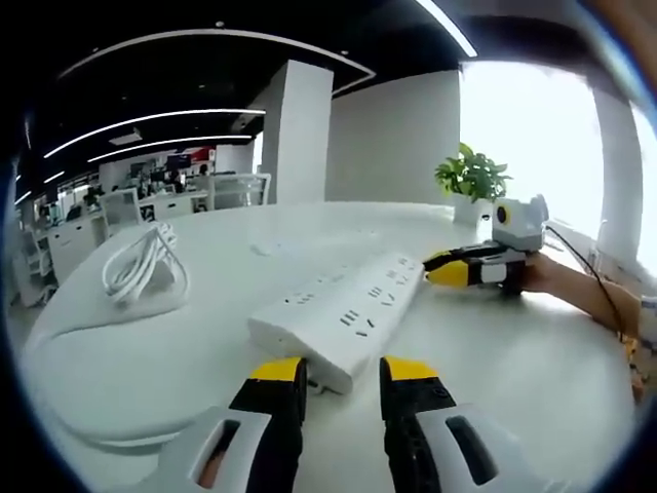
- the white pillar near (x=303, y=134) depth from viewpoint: 86 in
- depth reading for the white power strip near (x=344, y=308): 6 in
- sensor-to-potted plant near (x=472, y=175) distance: 28 in
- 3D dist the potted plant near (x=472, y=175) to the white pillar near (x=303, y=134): 81 in
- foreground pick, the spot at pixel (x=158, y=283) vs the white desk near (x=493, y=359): the white desk near (x=493, y=359)
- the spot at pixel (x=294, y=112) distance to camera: 80 in
